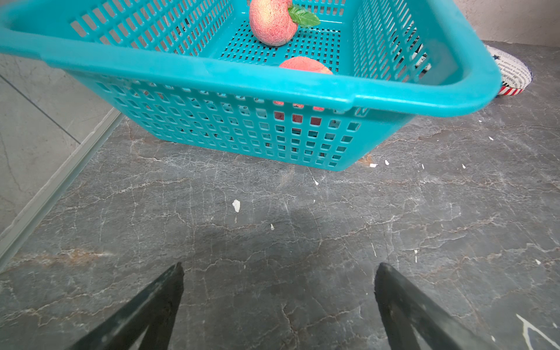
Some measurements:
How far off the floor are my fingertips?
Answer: 0.045 m
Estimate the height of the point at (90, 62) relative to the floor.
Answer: 0.104 m
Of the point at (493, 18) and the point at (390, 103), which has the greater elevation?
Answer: the point at (390, 103)
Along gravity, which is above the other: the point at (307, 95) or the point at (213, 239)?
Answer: the point at (307, 95)
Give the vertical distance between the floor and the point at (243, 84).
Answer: 0.105 m
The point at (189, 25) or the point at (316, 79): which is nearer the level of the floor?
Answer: the point at (189, 25)
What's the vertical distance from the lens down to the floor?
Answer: 0.152 m
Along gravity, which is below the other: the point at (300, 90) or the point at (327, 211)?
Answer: the point at (327, 211)
